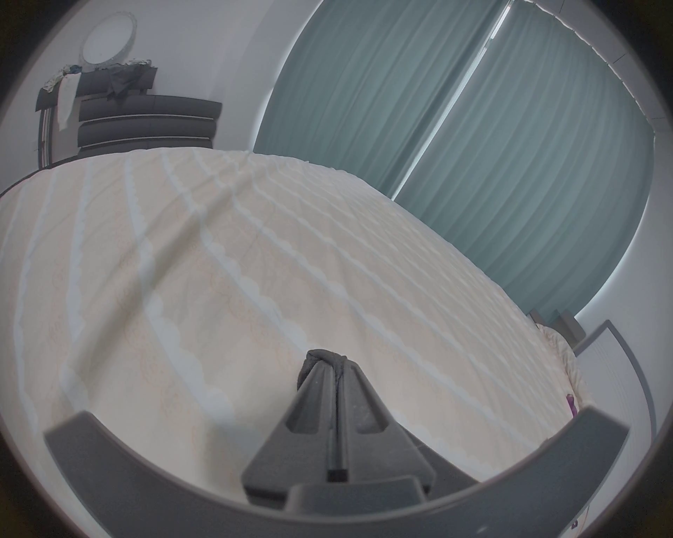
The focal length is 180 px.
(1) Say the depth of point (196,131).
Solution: Approx. 1.068 m.
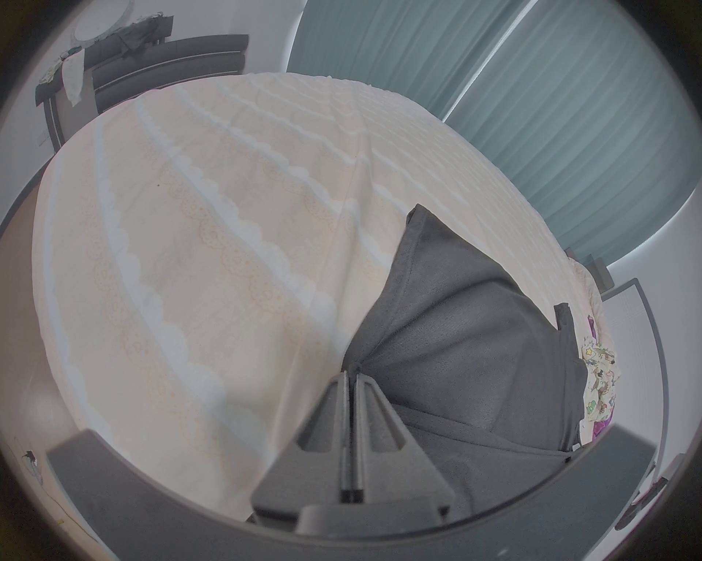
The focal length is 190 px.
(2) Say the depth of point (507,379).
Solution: Approx. 0.136 m.
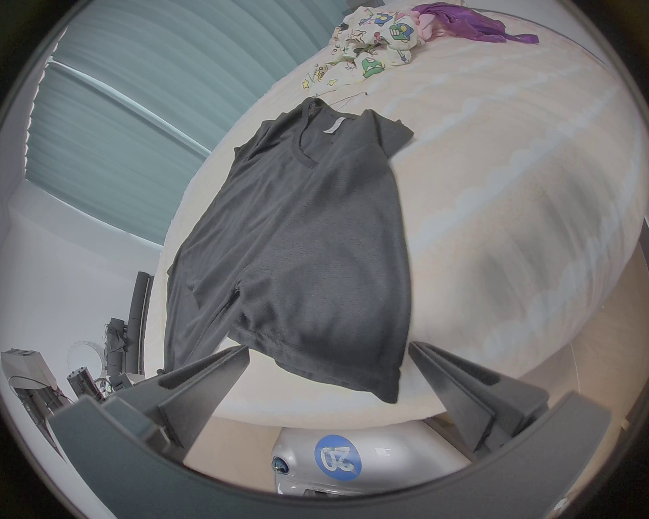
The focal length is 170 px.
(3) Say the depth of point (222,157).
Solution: Approx. 0.589 m.
